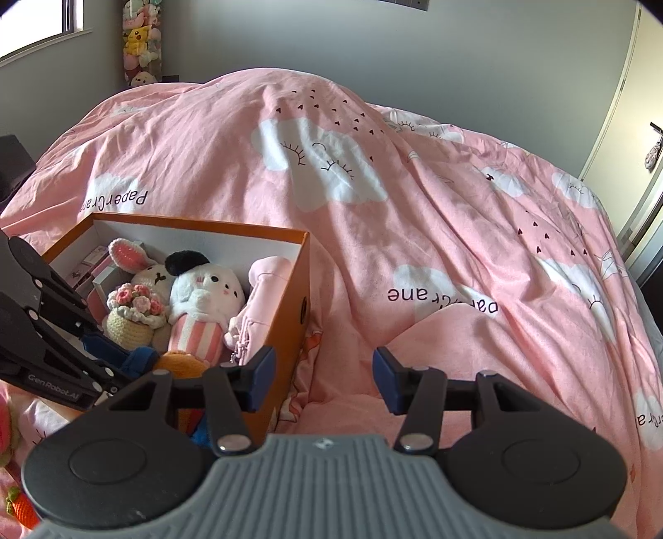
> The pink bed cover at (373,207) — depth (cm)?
It's about 45.7 centimetres away.
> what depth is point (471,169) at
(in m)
Looks like 0.688 metres.
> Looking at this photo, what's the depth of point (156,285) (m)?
Roughly 0.302 metres from the viewpoint.
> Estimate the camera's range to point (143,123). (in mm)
Approximately 474 millimetres.
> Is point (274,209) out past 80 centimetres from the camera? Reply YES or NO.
NO
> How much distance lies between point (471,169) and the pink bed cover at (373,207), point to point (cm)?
Somewhere around 41.0 centimetres.
